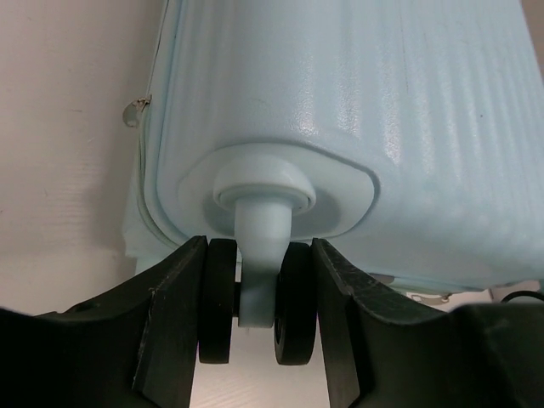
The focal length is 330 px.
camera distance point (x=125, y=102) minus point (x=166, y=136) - 18.1 centimeters
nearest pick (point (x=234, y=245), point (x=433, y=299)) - Point (x=234, y=245)
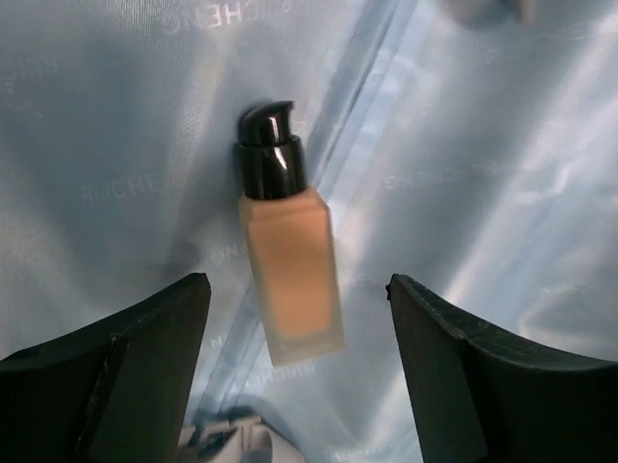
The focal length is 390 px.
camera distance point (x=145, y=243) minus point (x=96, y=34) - 2.4 centimeters
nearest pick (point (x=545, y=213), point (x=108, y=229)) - Point (x=108, y=229)
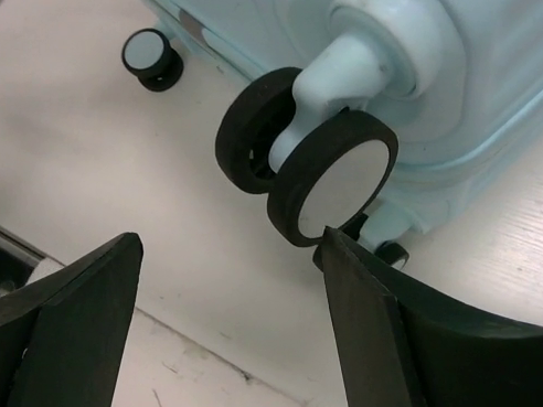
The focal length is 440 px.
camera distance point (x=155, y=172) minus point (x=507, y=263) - 12.3 centimeters
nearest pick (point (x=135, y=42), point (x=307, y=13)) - Point (x=307, y=13)
